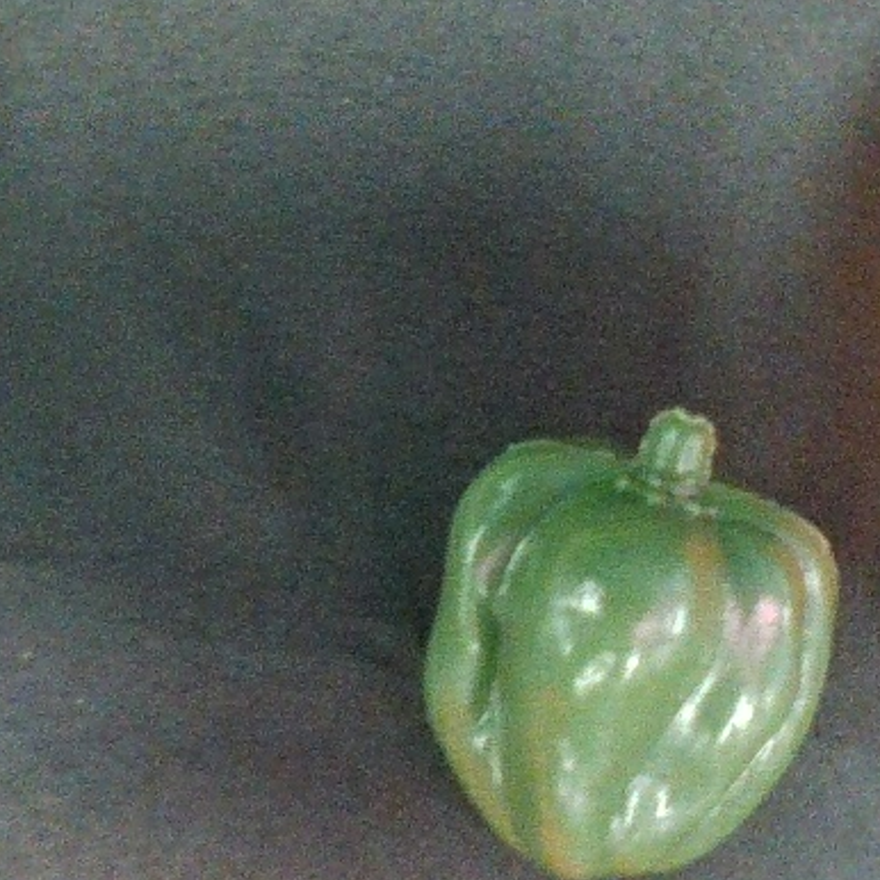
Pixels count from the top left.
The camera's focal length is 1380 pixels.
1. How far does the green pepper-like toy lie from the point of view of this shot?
16.5 cm
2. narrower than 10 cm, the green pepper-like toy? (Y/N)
Y
